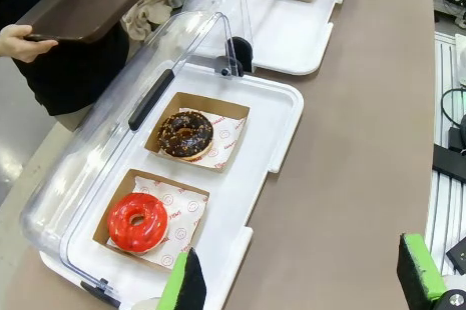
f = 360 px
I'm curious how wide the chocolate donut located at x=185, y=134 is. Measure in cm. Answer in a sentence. The chocolate donut located at x=185, y=134 has a width of 9.2 centimeters.
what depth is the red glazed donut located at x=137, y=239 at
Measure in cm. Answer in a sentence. Relative to the camera, the red glazed donut located at x=137, y=239 sits at a depth of 48.1 centimeters.
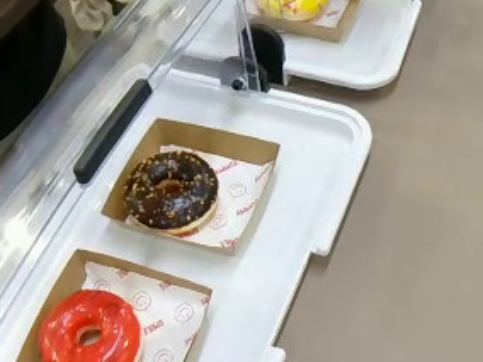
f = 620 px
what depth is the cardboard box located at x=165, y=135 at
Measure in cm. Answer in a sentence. Relative to the camera, the cardboard box located at x=165, y=135 sits at a depth of 64.0 centimeters.
